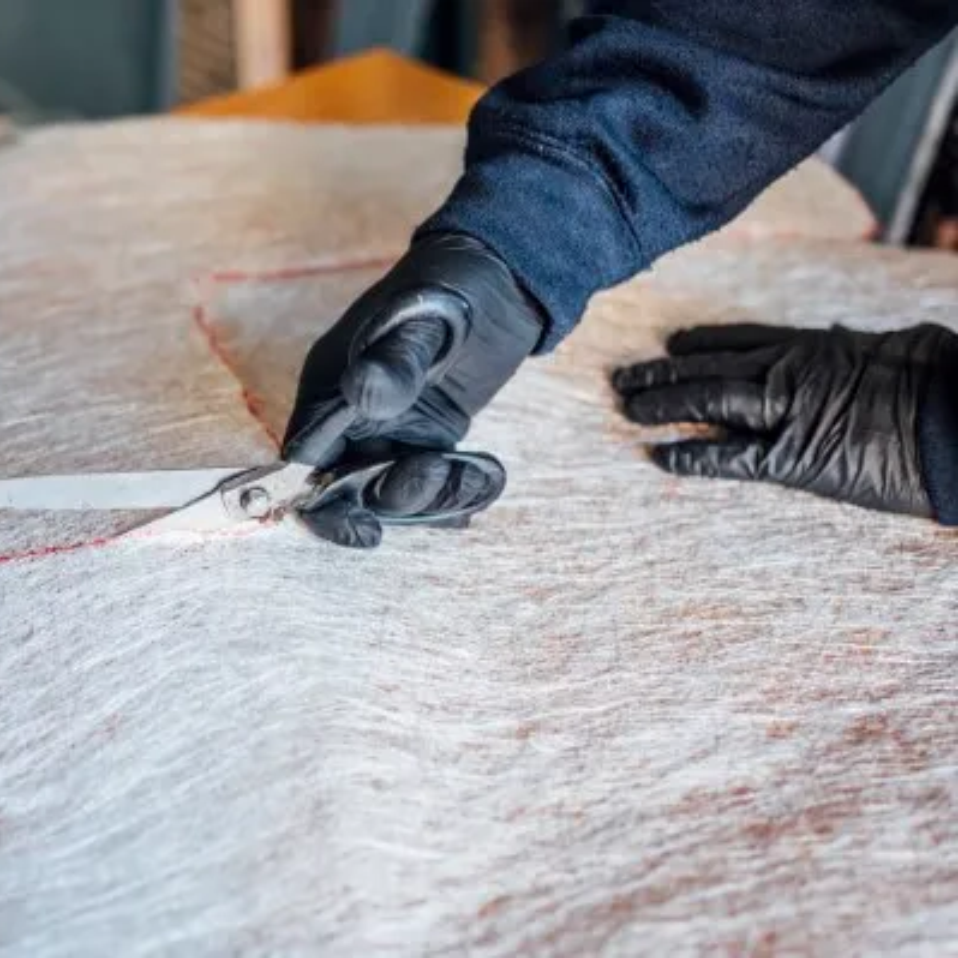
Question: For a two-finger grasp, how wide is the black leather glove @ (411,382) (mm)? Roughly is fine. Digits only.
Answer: 98

